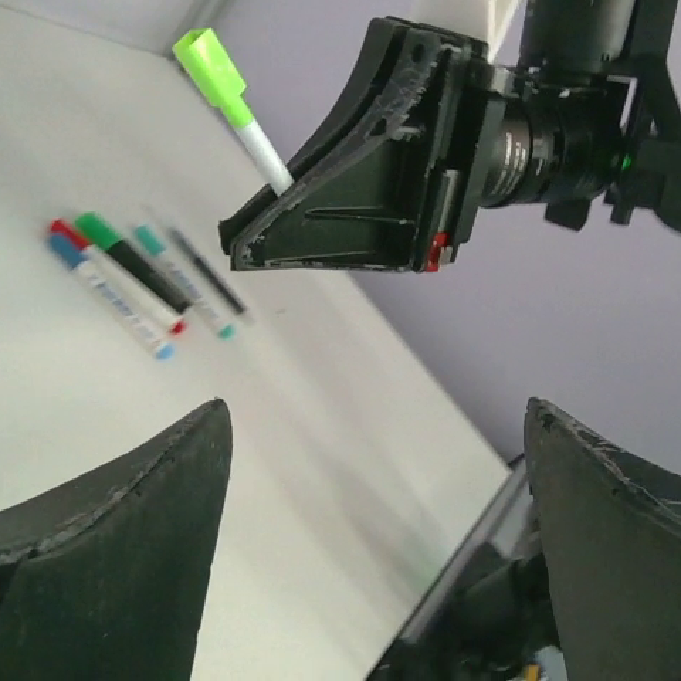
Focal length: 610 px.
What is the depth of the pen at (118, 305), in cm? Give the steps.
True size ≈ 12.4 cm
Opposite edges: (49, 235), (169, 356)
Size in the image = √((169 - 49)² + (356 - 235)²) = 170 px
Distance from the camera = focal length · true size / size in the image = 610 · 12.4 / 170 = 44.5 cm
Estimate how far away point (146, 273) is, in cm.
47.7
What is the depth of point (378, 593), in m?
0.439
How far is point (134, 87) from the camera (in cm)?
69.2
